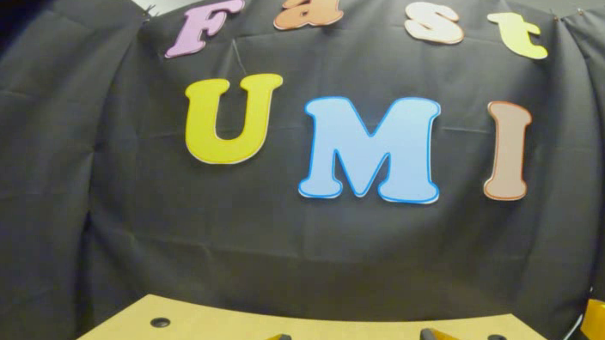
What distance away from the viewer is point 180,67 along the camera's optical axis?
2.745 ft

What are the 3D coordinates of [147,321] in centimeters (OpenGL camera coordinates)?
(-46.1, -42.8, -56.5)

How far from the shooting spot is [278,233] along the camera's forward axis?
27.50 inches

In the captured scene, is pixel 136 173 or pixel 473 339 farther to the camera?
pixel 136 173

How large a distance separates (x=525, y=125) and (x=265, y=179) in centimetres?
73.6

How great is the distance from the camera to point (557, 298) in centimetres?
47.7

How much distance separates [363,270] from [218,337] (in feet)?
1.397

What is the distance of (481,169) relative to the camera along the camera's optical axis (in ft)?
1.997

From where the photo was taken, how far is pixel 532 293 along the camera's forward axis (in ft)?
1.681

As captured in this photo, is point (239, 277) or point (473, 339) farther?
point (239, 277)

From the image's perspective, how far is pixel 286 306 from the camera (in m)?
0.671

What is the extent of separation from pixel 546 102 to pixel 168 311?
1343 mm

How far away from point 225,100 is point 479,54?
75.1cm

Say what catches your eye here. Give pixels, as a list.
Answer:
- booth wall [64,206]

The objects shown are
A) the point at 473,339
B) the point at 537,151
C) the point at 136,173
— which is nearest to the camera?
the point at 473,339

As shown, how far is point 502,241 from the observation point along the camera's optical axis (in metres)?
0.565

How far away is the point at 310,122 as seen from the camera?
0.717m

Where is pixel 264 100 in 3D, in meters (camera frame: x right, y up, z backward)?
(-0.111, 0.224, -0.746)
